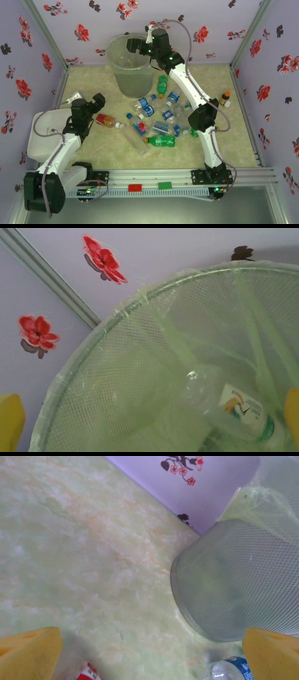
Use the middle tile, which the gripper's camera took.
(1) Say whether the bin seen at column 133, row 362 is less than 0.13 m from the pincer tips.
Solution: No.
